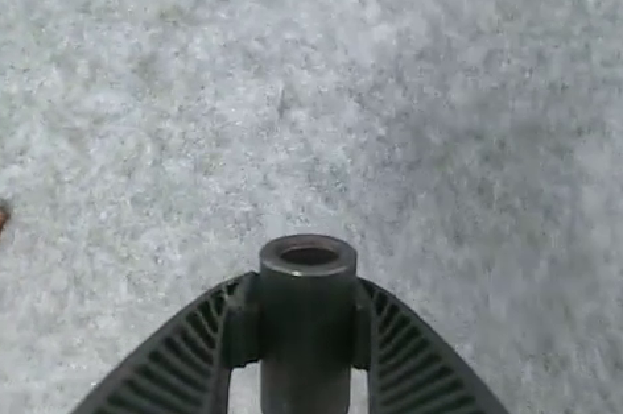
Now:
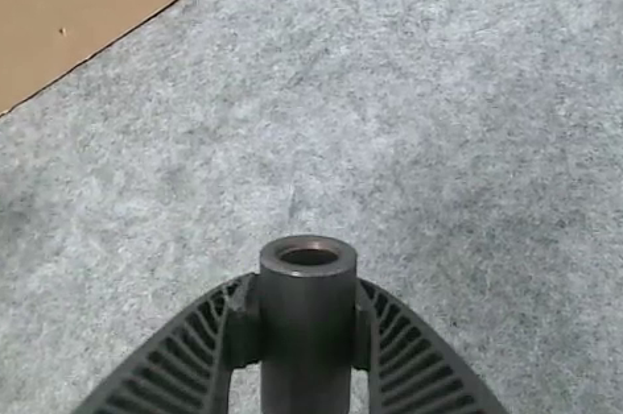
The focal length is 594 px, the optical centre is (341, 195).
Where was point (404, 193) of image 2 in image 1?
[407, 91]
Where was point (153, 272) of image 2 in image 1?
[130, 175]
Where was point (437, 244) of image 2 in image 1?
[442, 151]
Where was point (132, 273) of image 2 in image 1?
[107, 177]
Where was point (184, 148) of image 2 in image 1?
[155, 33]
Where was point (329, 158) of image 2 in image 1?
[323, 49]
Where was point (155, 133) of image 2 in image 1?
[121, 14]
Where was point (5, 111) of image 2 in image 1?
out of view
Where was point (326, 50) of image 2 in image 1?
out of view
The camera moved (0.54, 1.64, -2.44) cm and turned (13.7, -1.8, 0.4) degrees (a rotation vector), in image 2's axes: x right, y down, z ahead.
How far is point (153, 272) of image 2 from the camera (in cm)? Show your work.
Same point in image 1: (130, 175)
Lens distortion: small
Without the rotation = (130, 175) rotated by (-13.7, 1.8, -0.4) degrees = (147, 320)
Shift in y = 320 - 272 = 48 px
Pixels from centre = 320 - 195 = 125 px
Depth = (focal length * move down - pixels from centre * move ahead) / shift = (594 * 1.64 - 125 * (-2.44)) / 48 = (974.16 - (-305)) / 48 = 1279.16 / 48 = 26.6 cm
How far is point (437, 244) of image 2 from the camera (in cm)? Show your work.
Same point in image 1: (442, 151)
Lens distortion: small
Without the rotation = (442, 151) rotated by (-13.7, 1.8, -0.4) degrees = (463, 293)
Shift in y = 293 - 244 = 49 px
Pixels from centre = 293 - 195 = 98 px
Depth = (focal length * move down - pixels from centre * move ahead) / shift = (594 * 1.64 - 98 * (-2.44)) / 49 = (974.16 - (-239.12)) / 49 = 1213.28 / 49 = 24.8 cm
